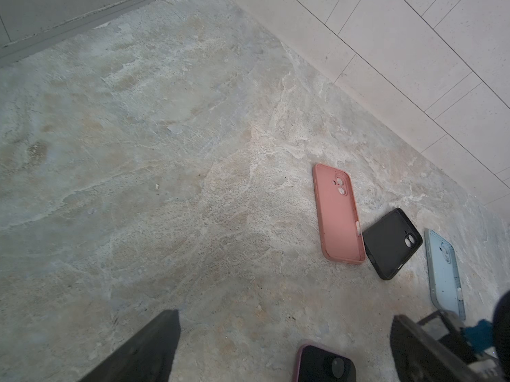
The horizontal offset in the image from the tool tip to the phone is four centimetres right.
To point right at the phone, the image-frame shift for the gripper is down.
